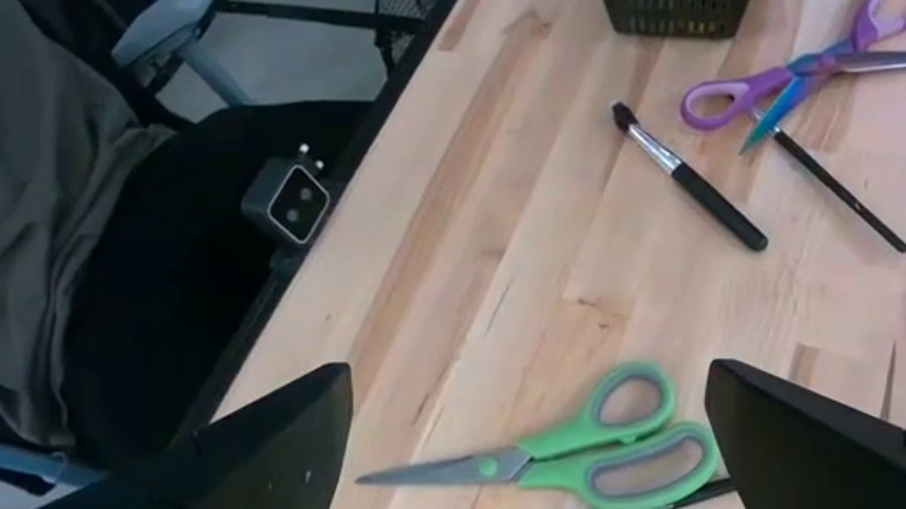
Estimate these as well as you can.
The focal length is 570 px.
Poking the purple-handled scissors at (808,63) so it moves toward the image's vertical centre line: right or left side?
right

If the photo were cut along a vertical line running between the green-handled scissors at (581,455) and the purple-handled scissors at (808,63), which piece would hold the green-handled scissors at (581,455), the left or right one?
left

